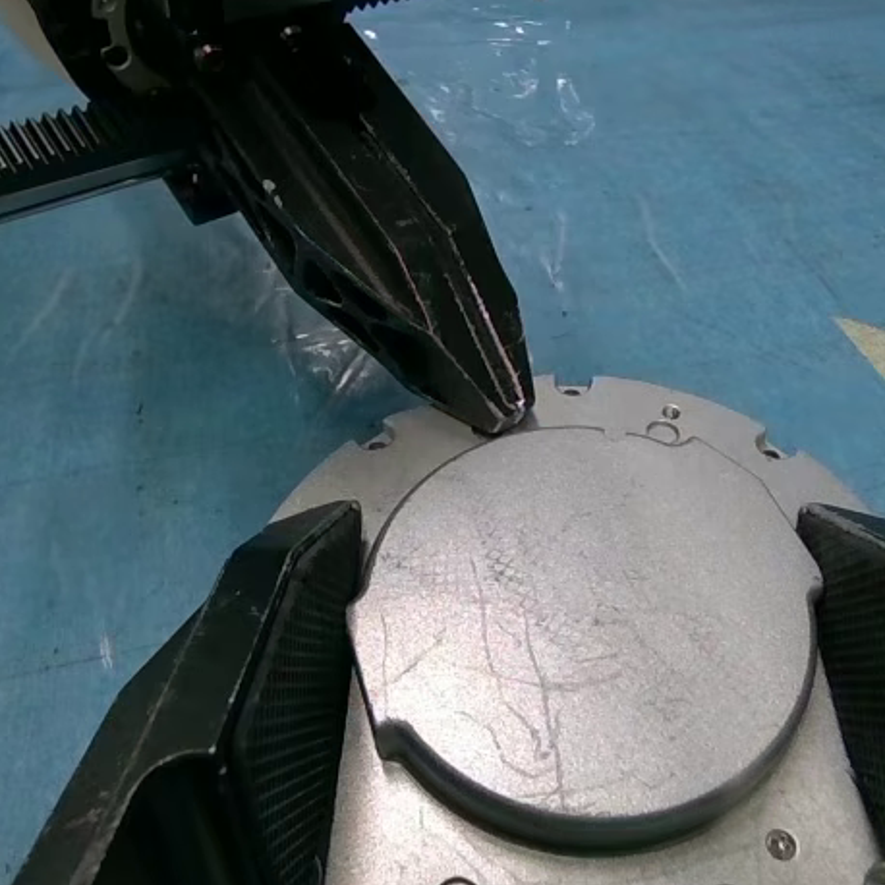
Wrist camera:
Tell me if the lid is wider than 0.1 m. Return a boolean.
false
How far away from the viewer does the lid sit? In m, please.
about 0.085 m
